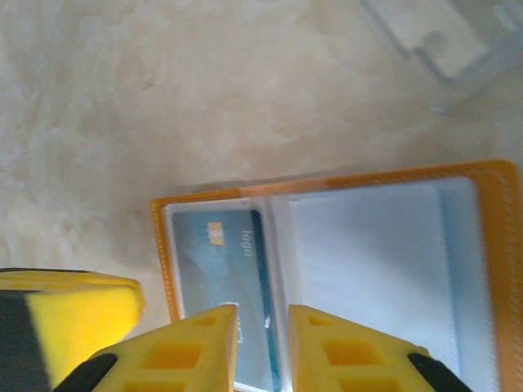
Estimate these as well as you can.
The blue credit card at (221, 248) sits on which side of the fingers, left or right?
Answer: left
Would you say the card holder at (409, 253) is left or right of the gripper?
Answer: right
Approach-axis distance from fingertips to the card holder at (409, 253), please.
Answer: about 1.6 centimetres
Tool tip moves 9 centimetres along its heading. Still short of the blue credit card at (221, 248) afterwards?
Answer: nope
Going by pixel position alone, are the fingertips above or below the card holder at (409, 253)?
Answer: below
